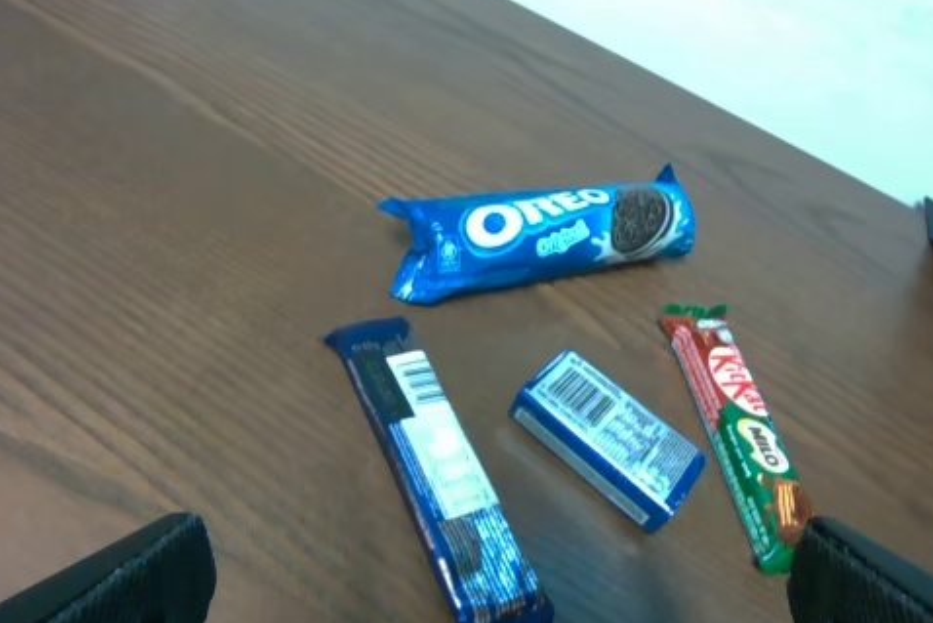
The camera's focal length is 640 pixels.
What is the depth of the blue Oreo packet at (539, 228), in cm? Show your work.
Real size ≈ 4.5 cm
Endpoints: (535, 189), (546, 278)
Apparent size = √((546 - 535)² + (278 - 189)²) = 90 px
Depth = focal length · real size / apparent size = 640 · 4.5 / 90 = 32.0 cm
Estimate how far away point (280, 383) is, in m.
0.254
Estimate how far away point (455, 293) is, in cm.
31.4
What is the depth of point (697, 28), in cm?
56.2
